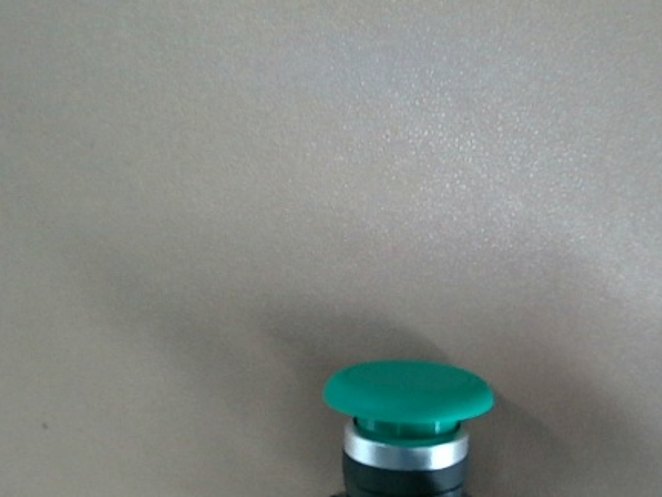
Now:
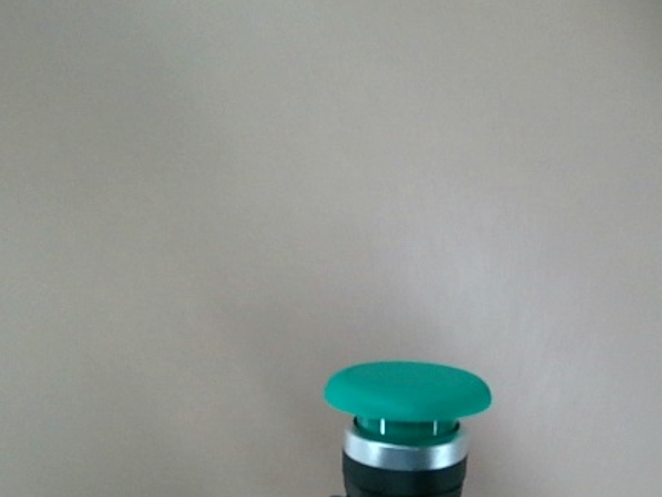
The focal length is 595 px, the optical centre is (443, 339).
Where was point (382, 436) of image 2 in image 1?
moved
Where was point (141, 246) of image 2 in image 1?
out of view
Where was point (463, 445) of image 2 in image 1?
moved
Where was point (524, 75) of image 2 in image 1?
out of view
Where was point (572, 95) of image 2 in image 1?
out of view
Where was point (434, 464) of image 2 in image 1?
moved
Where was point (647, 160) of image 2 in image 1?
out of view
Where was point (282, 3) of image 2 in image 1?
out of view
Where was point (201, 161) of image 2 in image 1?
out of view
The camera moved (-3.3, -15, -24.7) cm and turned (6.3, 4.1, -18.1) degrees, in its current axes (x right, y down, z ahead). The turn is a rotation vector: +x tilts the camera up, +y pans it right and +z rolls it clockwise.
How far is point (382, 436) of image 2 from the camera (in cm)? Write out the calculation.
In image 1: it moved, so can't triangulate
Estimated depth ~ 12.8 cm
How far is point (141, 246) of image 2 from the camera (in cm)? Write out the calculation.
In image 1: out of view, so can't triangulate
Estimated depth ~ 41.4 cm
